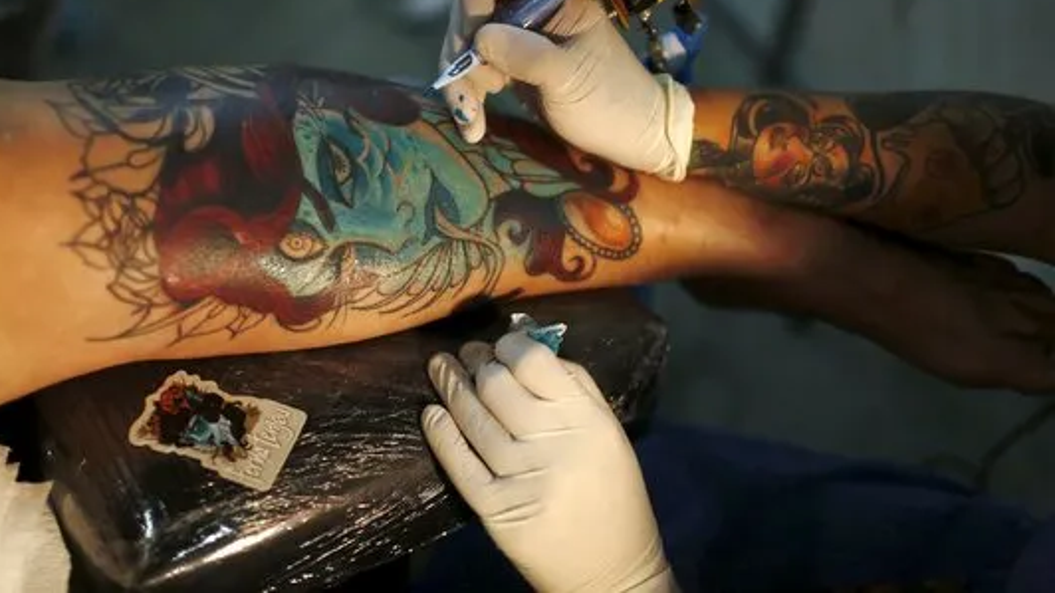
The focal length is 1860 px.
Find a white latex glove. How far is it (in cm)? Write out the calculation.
Position in the image: (566, 74)
Edge pixels: (457, 0), (689, 153)
Size in the image = √((689 − 457)² + (153 − 0)²) = 278 px
True size ≈ 13.5 cm
Depth = focal length × true size / size in the image = 1860 × 13.5 / 278 = 90.3 cm
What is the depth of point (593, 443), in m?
0.856
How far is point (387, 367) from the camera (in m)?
0.863
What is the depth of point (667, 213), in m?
0.939
